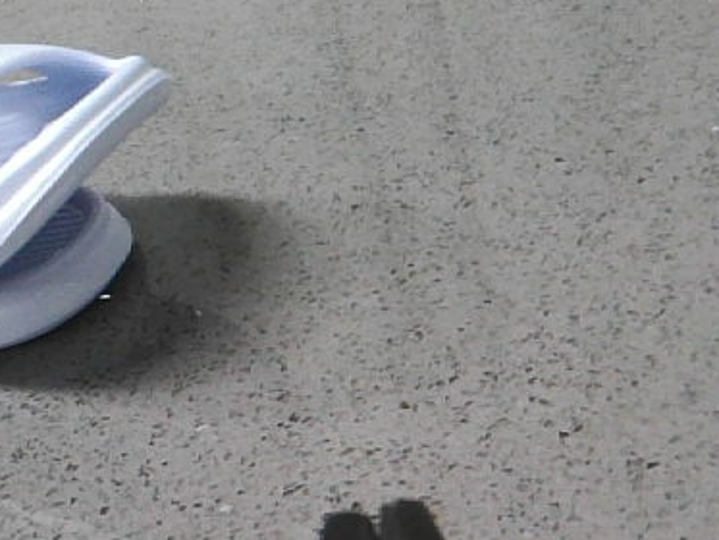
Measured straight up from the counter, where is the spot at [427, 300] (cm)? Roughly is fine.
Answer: 0
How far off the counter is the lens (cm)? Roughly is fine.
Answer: 19
